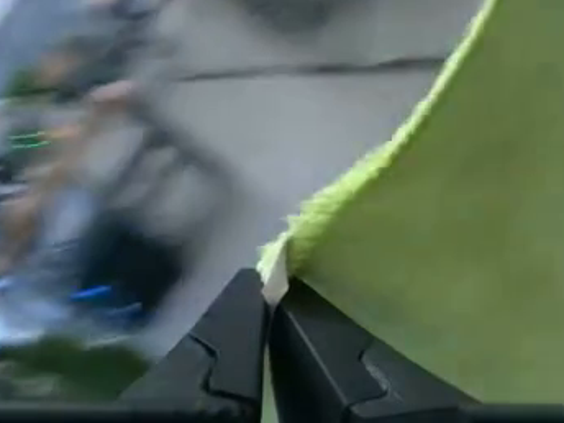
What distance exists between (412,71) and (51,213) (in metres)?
2.04

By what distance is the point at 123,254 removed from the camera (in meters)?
3.02

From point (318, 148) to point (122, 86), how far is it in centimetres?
122.3

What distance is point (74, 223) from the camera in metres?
2.93

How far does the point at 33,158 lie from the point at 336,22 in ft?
5.99

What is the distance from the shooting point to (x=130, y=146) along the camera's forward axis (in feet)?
9.89

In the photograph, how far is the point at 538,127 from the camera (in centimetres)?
12.6

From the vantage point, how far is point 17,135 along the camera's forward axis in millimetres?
2811

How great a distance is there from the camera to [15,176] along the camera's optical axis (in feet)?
9.23

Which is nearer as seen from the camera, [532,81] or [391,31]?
[532,81]

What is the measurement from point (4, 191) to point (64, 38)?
0.92 meters

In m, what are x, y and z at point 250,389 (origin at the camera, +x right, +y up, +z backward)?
(-0.004, -0.020, -0.061)

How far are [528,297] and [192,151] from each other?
309.1 centimetres

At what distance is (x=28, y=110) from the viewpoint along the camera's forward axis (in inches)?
111.11

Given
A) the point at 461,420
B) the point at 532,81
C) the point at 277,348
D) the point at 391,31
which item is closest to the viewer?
the point at 461,420

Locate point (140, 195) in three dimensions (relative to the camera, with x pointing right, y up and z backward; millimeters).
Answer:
(-833, 91, -3035)

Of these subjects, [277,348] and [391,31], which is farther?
[391,31]

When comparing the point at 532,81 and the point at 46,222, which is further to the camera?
the point at 46,222

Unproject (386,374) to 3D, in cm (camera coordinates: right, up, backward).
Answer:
(1.2, -2.0, -6.6)

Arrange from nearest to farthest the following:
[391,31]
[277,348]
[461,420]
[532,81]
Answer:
[461,420]
[277,348]
[532,81]
[391,31]

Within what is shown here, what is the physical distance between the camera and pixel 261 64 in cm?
312.5

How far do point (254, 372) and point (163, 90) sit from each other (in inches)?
124.22

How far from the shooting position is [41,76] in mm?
2823
